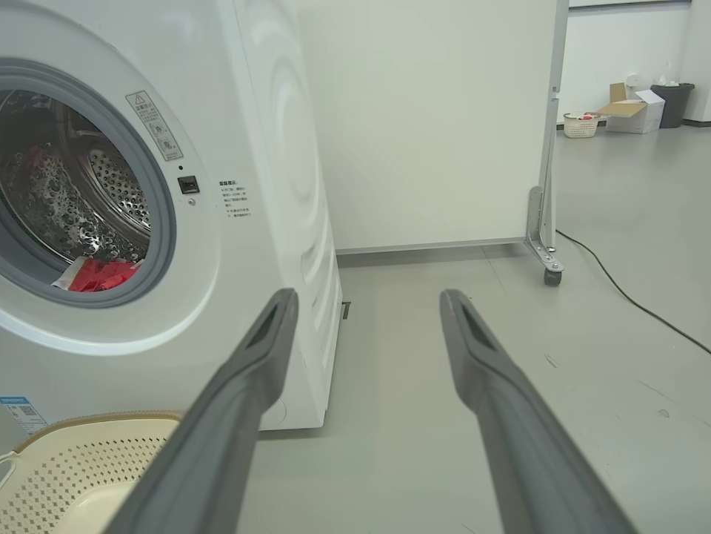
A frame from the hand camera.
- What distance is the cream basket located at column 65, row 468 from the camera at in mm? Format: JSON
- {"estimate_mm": 533}
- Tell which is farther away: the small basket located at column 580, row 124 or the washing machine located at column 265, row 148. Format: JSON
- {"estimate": "small basket"}
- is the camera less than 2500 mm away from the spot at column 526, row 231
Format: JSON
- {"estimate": true}
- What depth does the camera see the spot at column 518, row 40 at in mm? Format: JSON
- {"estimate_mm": 861}
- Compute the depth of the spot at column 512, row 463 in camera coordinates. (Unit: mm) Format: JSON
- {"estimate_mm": 65}
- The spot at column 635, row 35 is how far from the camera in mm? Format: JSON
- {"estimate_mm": 2404}
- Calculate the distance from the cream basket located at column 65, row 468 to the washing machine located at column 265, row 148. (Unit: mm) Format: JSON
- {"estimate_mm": 579}
